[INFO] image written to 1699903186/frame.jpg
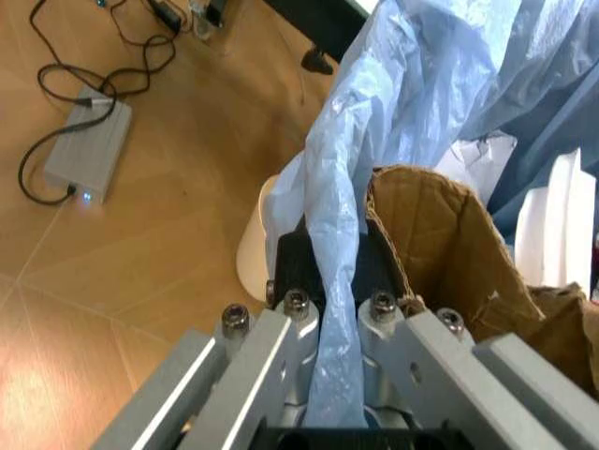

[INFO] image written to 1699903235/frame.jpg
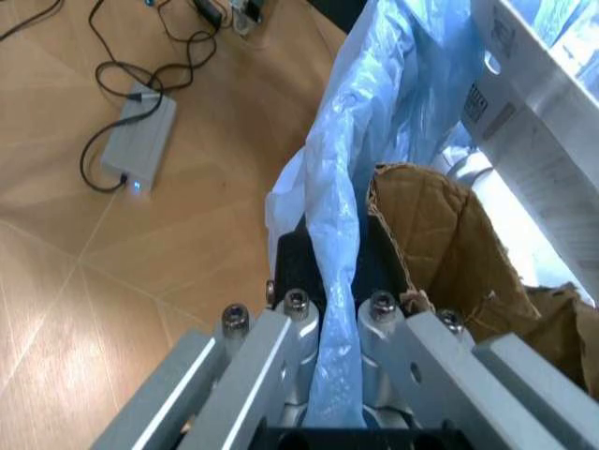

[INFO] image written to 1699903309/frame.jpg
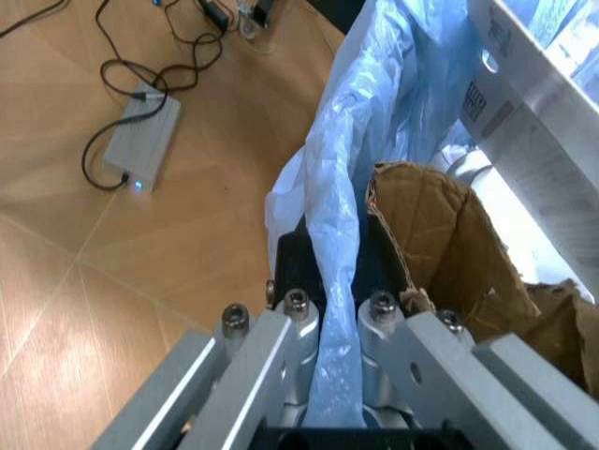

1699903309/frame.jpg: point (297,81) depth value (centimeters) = 138.0
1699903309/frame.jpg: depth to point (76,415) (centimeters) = 65.7
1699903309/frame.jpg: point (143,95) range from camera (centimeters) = 93.8
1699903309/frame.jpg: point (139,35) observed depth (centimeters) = 106.6
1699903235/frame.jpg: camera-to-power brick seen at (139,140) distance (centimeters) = 90.0
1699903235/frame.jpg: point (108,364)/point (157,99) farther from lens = point (157,99)
